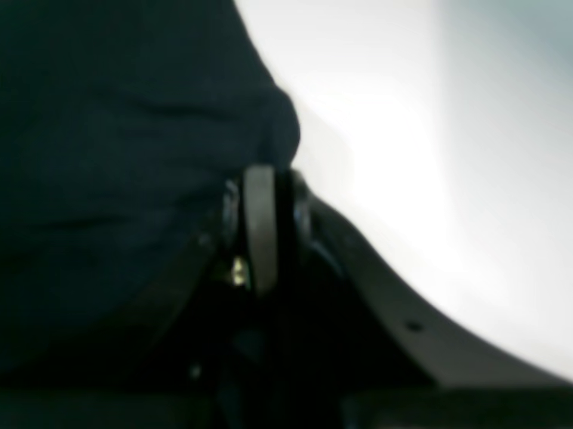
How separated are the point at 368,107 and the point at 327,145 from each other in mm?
25

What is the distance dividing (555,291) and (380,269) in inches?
3.75

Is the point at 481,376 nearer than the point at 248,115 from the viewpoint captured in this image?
Yes

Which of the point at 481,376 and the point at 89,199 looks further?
the point at 89,199

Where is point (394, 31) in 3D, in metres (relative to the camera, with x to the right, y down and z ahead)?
(0.050, -0.084, 0.152)

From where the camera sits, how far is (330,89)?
0.473 feet

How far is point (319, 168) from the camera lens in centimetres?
13.5

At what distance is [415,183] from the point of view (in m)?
0.133

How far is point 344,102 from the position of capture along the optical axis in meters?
0.143

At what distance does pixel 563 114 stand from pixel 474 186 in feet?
0.176

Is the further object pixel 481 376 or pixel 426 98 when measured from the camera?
pixel 426 98

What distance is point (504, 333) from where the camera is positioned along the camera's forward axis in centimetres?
11.9

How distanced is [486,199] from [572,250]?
0.036 meters

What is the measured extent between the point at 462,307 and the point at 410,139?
69mm

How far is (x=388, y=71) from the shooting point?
14.6 centimetres

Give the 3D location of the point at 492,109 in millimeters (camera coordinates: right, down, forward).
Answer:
(88, -45, 141)

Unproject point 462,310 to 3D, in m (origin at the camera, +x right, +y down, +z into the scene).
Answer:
(0.064, 0.035, 0.121)

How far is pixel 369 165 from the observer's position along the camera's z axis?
5.33 inches

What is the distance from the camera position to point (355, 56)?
0.148 metres

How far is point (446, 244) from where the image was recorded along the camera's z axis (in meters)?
0.127

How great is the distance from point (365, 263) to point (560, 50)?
0.154 m
